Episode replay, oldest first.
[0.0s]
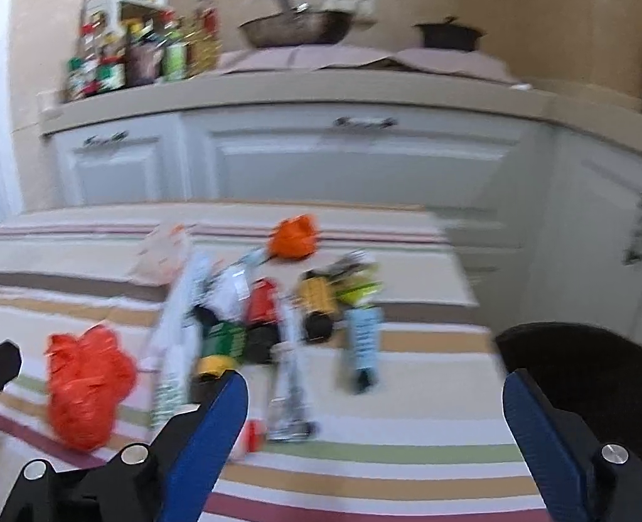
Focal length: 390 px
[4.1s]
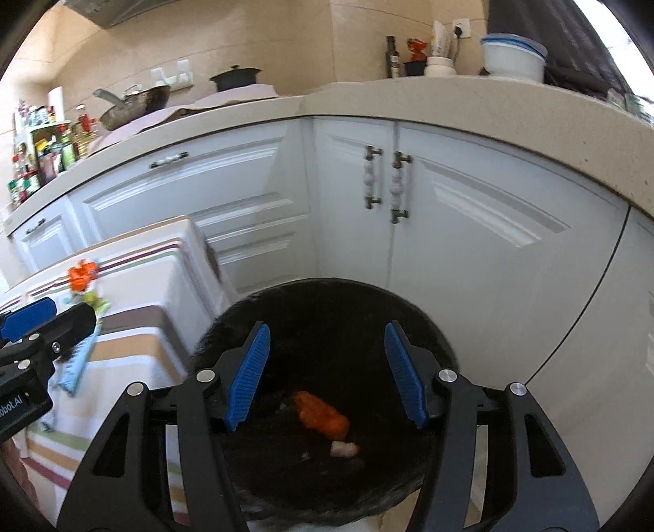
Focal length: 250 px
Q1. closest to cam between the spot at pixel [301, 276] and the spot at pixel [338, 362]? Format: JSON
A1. {"result": "spot at pixel [338, 362]"}

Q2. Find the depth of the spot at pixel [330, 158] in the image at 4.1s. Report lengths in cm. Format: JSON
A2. {"result_cm": 61.1}

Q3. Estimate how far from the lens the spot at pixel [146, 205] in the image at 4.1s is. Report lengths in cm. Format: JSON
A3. {"result_cm": 58.3}

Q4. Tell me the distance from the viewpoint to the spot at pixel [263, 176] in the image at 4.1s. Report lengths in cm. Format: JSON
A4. {"result_cm": 69.4}

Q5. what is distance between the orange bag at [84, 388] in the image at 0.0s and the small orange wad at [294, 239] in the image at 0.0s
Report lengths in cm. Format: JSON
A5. {"result_cm": 22.7}

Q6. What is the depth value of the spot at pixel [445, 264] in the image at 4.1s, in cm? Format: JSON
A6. {"result_cm": 33.9}

